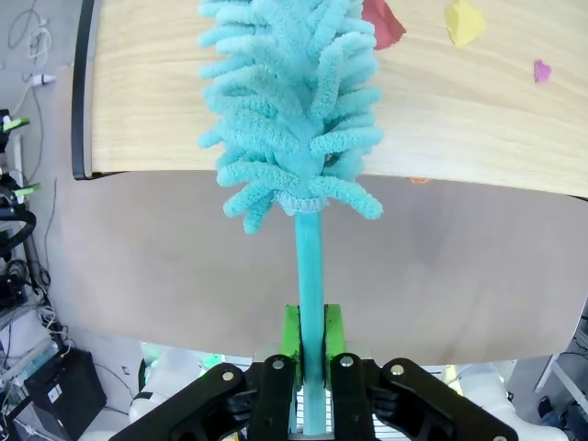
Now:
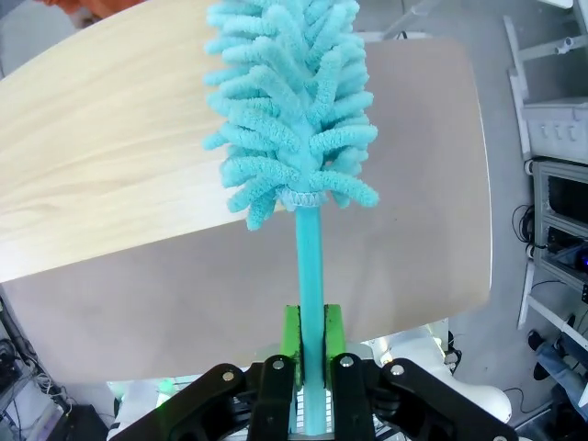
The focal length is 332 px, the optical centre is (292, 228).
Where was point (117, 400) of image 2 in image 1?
[144, 362]
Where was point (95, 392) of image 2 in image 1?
[98, 341]
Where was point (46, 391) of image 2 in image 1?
[46, 325]
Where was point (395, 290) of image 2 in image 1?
[504, 319]
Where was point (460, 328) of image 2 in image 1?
hidden
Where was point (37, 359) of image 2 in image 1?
[47, 290]
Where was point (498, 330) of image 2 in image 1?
[518, 387]
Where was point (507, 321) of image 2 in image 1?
[529, 381]
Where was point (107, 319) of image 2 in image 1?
[188, 273]
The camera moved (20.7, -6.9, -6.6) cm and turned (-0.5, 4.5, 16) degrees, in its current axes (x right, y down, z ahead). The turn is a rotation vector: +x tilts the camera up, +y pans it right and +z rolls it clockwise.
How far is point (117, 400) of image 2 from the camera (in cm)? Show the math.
In image 1: (144, 362)
Lens distortion: too large to triangulate
Estimated depth ≈ 86.8 cm
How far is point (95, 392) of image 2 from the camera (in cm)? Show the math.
In image 1: (98, 341)
Lens distortion: too large to triangulate
Estimated depth ≈ 174.6 cm
